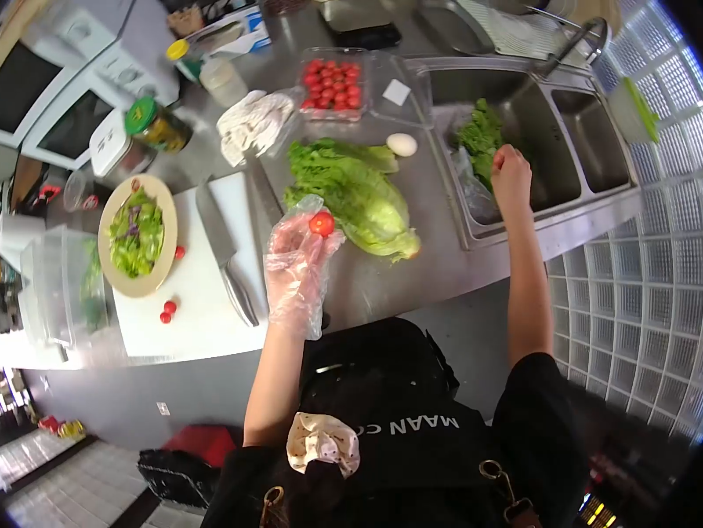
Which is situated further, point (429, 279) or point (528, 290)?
point (429, 279)

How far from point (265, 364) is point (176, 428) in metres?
1.716

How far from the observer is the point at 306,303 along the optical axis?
0.298 meters

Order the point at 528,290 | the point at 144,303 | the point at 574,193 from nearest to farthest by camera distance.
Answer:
1. the point at 528,290
2. the point at 144,303
3. the point at 574,193

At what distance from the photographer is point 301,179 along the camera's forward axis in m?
0.395

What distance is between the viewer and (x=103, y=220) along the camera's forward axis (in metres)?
0.403

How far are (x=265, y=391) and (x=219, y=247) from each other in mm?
261

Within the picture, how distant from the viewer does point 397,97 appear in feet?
1.464

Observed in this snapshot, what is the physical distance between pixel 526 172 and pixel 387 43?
0.407 metres

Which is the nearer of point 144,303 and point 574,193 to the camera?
point 144,303

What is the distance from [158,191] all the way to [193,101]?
24.2cm

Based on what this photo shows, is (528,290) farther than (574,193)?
No

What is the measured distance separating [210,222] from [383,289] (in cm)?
33.4

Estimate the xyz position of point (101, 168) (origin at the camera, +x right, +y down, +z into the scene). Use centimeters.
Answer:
(-50.8, -19.1, 34.6)

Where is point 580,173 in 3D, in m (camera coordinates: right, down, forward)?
(0.596, -0.221, 0.476)

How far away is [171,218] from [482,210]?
70.1cm

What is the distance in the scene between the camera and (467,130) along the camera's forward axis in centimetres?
60.9

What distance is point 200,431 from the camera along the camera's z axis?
122.0cm

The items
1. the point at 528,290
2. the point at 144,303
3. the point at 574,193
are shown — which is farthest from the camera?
the point at 574,193

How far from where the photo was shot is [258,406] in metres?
0.309

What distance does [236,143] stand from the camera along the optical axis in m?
0.452

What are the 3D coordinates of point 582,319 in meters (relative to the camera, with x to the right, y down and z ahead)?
(1.202, 0.298, 0.991)

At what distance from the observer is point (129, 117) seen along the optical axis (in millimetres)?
329
